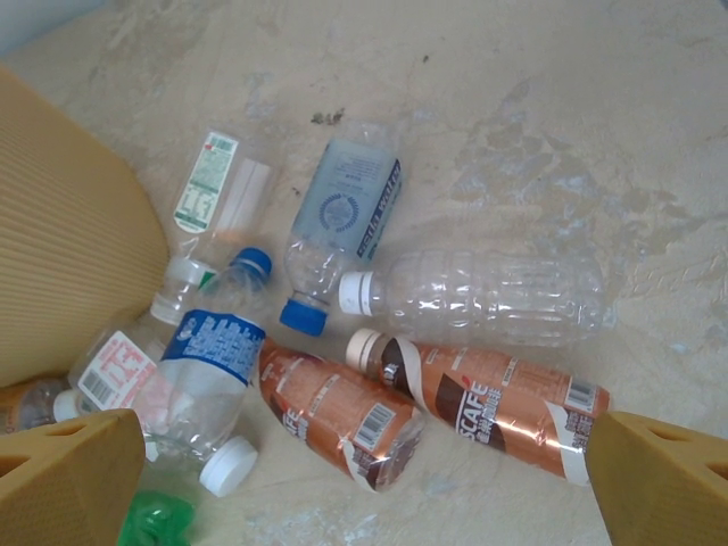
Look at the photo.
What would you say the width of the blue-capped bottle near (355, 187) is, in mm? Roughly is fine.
Best guess: 62 mm.
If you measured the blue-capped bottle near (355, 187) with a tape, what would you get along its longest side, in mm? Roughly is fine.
It comes to about 161 mm.
